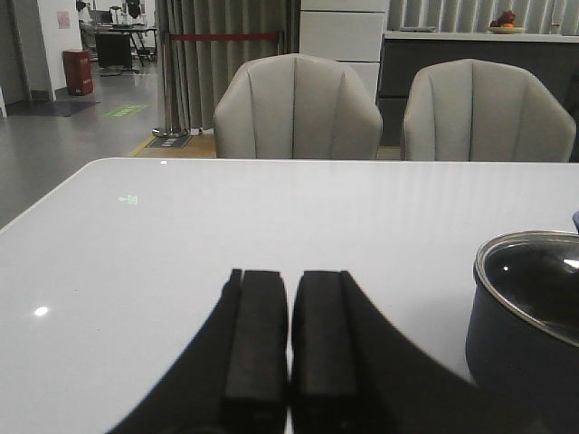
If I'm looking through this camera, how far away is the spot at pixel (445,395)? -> Around 66 millimetres.
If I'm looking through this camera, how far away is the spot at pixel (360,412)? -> Around 75 millimetres.
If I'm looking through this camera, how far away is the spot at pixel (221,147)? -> Around 1238 millimetres.
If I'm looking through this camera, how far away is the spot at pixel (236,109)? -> Around 1237 millimetres.
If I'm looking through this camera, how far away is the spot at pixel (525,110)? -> Around 1263 millimetres.
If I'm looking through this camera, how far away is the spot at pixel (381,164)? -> Around 879 millimetres.
